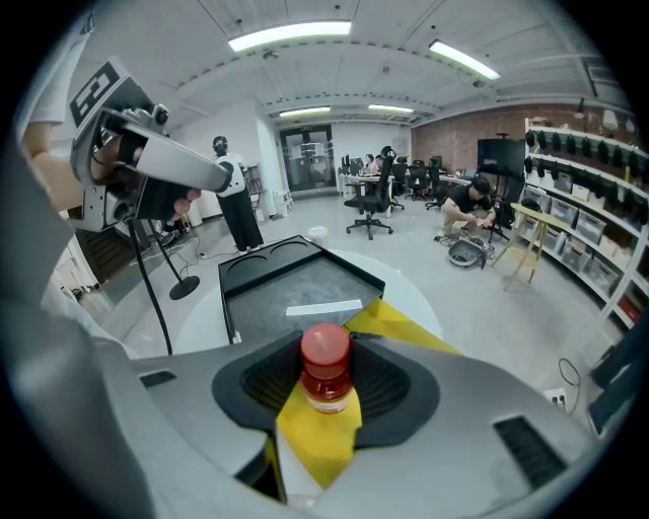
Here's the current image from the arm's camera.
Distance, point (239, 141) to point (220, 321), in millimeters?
Approximately 3892 millimeters
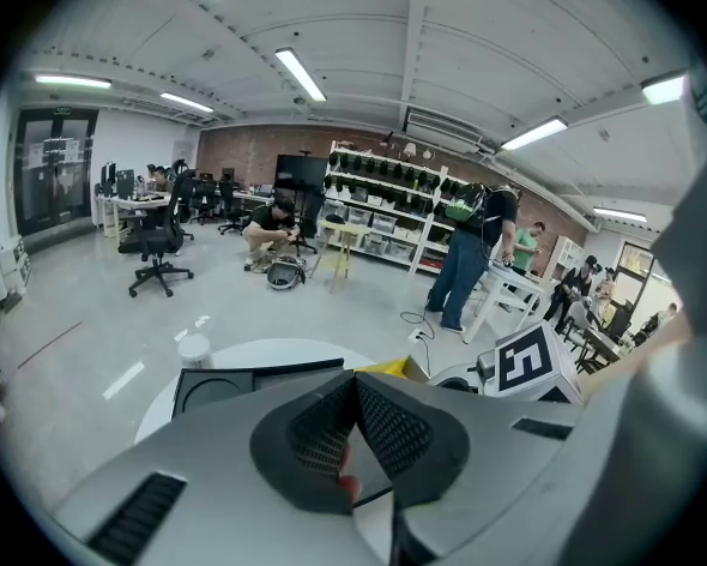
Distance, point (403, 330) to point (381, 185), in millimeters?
Approximately 2513 millimeters
